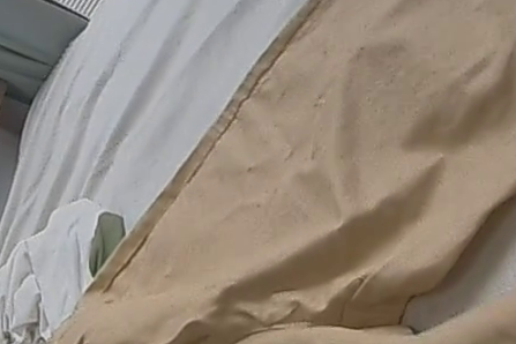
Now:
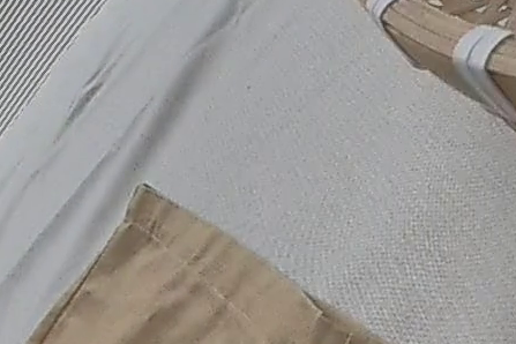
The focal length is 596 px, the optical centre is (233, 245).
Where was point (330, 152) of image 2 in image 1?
out of view
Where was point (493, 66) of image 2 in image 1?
out of view
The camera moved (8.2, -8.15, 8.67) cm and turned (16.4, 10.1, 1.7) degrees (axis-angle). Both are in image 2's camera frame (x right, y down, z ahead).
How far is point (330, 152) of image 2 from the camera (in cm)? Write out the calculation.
In image 1: out of view, so can't triangulate
Estimated depth: about 23.4 cm
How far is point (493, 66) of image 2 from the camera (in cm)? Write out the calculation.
In image 1: out of view, so can't triangulate
Estimated depth: about 7.3 cm
